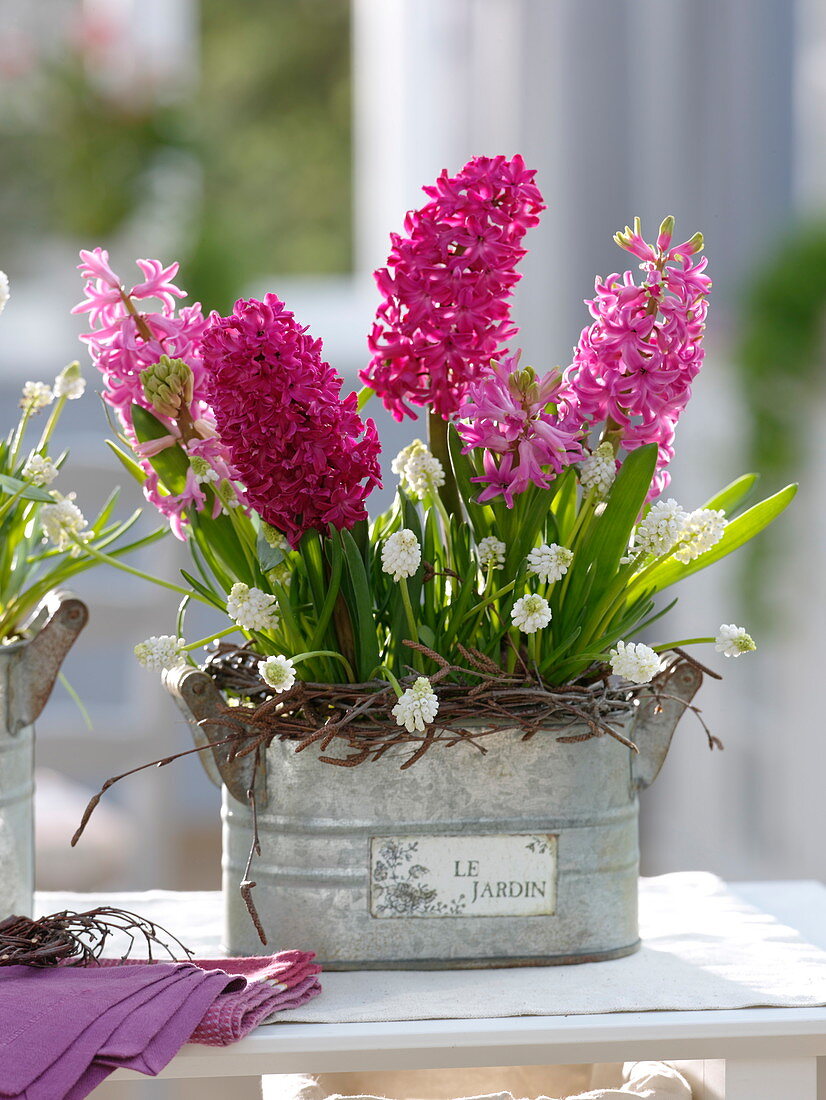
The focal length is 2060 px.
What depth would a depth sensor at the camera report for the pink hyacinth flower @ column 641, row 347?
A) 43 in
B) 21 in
A
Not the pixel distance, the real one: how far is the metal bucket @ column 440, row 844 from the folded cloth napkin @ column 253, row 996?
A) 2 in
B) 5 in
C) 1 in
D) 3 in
B
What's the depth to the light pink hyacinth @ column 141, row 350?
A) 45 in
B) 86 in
A
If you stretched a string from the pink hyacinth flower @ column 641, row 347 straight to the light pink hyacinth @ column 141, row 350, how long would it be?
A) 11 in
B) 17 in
A
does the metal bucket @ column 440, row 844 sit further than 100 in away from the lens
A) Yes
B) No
B
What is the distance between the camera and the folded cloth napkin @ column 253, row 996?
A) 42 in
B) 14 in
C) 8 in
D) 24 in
A
